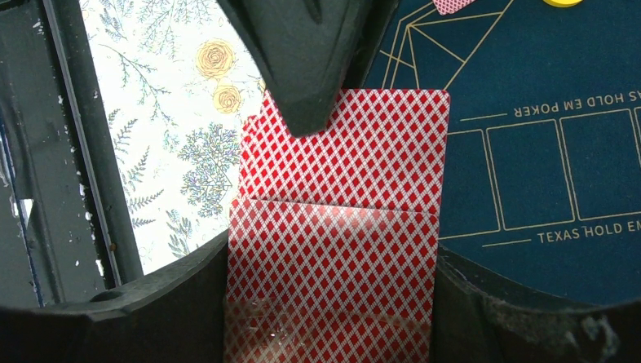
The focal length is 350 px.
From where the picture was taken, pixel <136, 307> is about 6.5 cm away.
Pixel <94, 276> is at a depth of 31.7 cm.
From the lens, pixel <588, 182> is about 29.3 cm away.
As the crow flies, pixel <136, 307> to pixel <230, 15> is 7.9 cm.
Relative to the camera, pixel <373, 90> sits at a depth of 10.9 cm.
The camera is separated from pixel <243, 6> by 10.0 cm.
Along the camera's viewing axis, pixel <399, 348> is 9.9 cm out.
